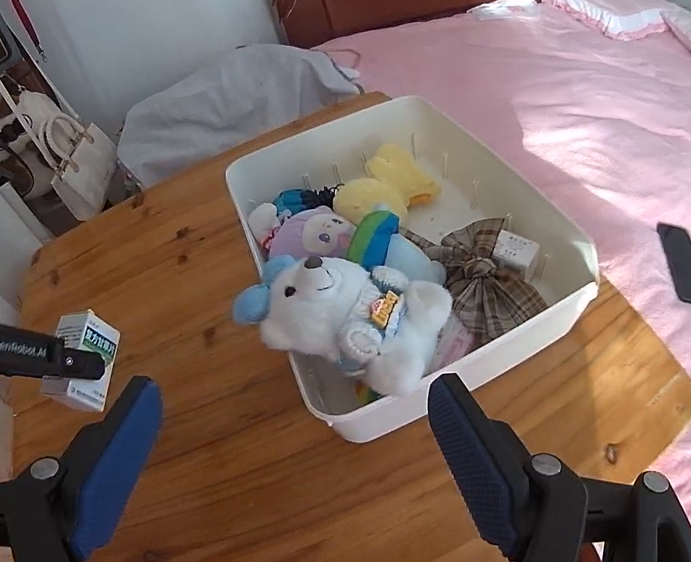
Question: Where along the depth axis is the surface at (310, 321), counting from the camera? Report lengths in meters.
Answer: 0.242 m

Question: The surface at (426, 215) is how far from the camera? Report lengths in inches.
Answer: 17.4 in

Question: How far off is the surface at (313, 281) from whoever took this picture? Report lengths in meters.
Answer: 0.243 m

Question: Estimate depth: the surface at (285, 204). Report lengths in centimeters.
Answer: 43.8 cm

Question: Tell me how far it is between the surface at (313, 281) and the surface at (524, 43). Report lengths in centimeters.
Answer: 110.3 cm

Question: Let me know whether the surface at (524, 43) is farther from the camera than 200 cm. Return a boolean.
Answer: false

